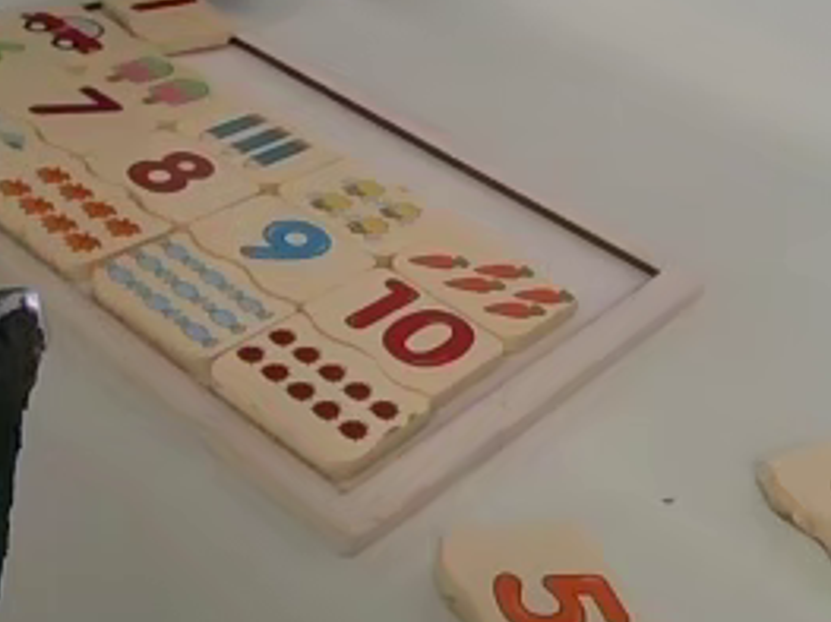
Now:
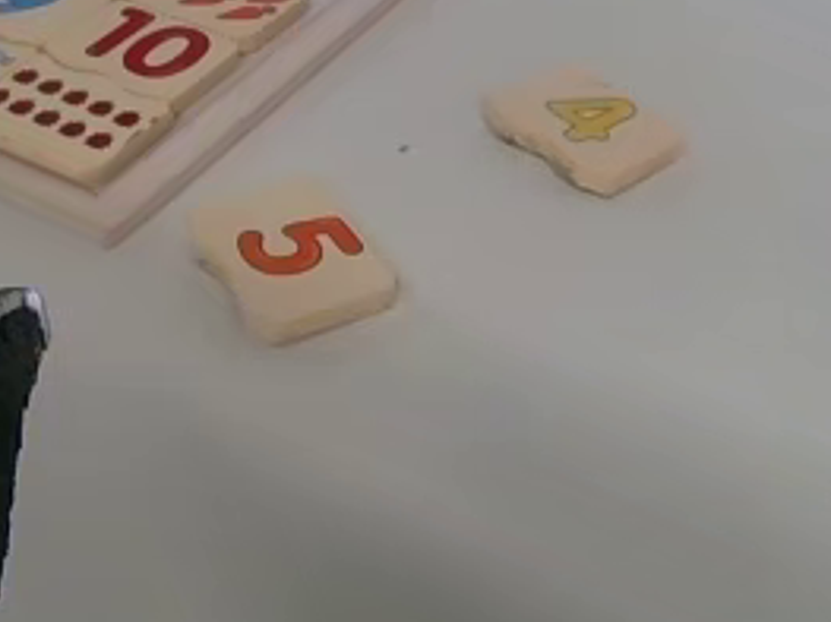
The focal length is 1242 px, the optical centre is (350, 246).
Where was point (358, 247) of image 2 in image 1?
[624, 621]
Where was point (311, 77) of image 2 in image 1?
[574, 396]
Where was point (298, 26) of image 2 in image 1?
[565, 334]
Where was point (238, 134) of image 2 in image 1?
[496, 448]
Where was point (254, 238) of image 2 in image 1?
[511, 584]
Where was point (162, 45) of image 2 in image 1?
[425, 330]
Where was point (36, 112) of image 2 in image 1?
[289, 381]
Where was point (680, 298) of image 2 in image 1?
out of view
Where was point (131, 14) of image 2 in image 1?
[395, 286]
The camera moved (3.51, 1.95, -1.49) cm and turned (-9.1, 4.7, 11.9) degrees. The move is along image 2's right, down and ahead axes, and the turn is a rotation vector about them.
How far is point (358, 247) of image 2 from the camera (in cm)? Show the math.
Same point in image 1: (624, 621)
Lens distortion: small
Without the rotation = (624, 621) rotated by (9.1, -4.7, -11.9) degrees = (561, 360)
Disparity in x = 561 − 358 = 203 px
Pixels from centre = 561 − 350 = 211 px
Depth = (focal length × move right − pixels from centre × move ahead) ÷ disparity = (1242 × 3.51 − 211 × (-1.49)) ÷ 203 = (4359.42 − (-314.39)) ÷ 203 = 4673.81 ÷ 203 = 23.0 cm
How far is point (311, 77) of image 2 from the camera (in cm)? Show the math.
Same point in image 1: (574, 396)
Lens distortion: small
Without the rotation = (574, 396) rotated by (9.1, -4.7, -11.9) degrees = (475, 161)
Disparity in x = 475 − 311 = 164 px
Pixels from centre = 475 − 350 = 125 px
Depth = (focal length × move right − pixels from centre × move ahead) ÷ disparity = (1242 × 3.51 − 125 × (-1.49)) ÷ 164 = (4359.42 − (-186.25)) ÷ 164 = 4545.67 ÷ 164 = 27.7 cm
